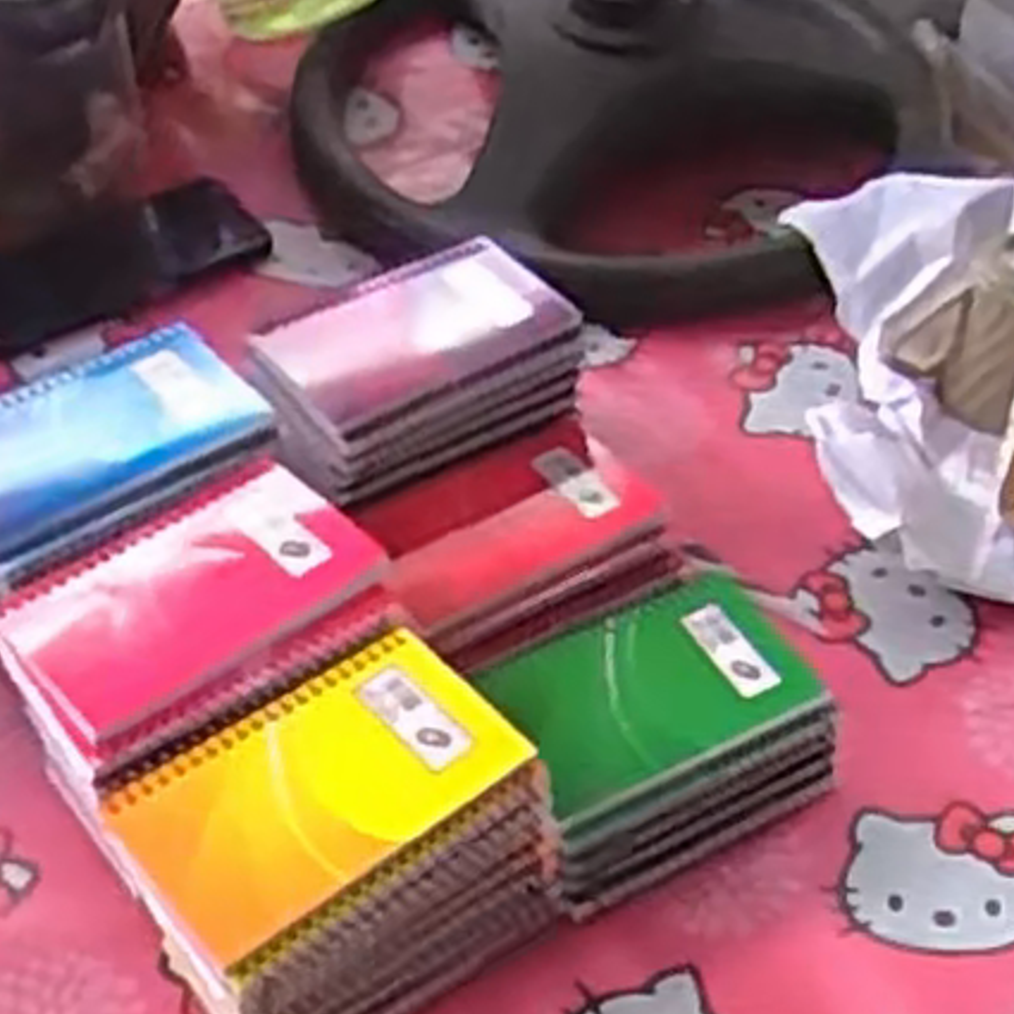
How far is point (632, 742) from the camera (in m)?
0.67
